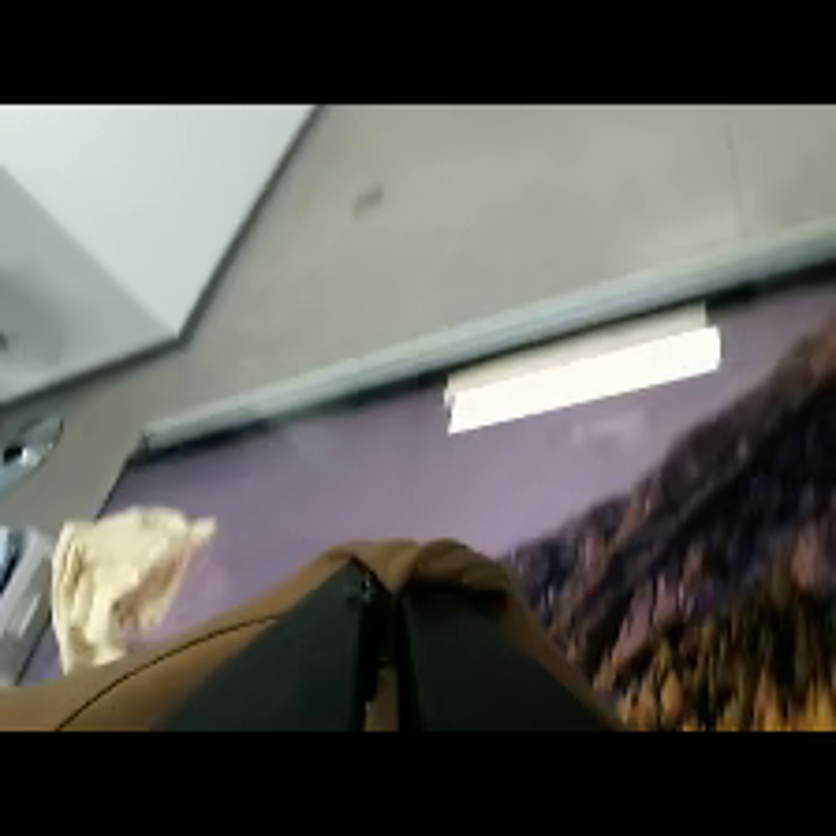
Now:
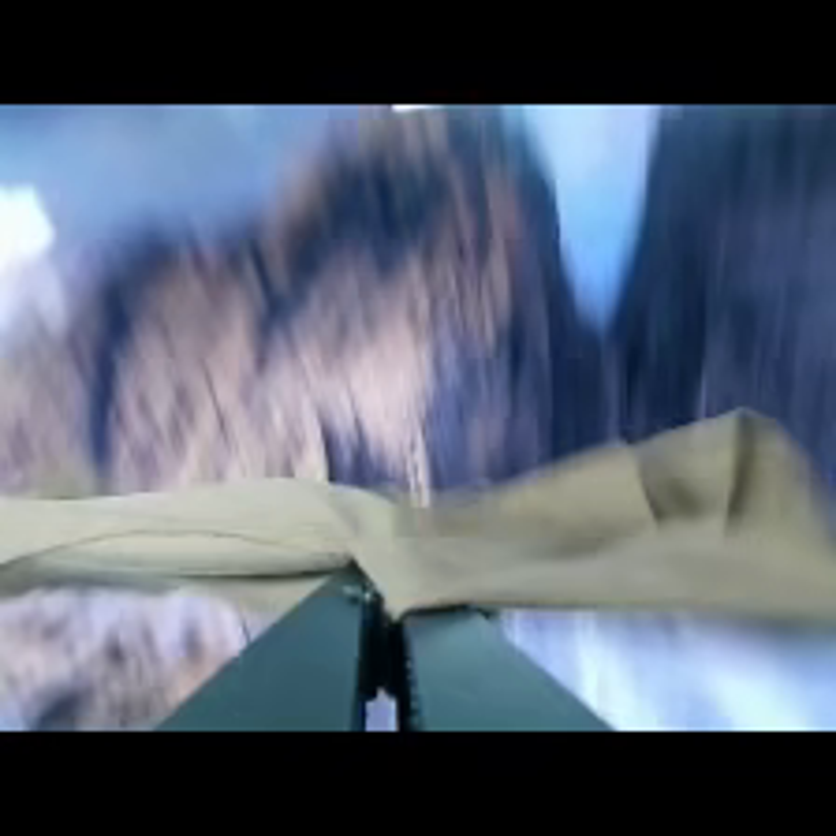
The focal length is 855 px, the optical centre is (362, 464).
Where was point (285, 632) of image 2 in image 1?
on the gripper
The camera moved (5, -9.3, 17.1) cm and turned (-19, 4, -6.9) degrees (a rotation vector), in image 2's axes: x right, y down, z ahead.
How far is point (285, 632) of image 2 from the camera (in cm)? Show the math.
Same point in image 1: it moves with the camera, so can't triangulate
Depth by eye ~ 14.8 cm
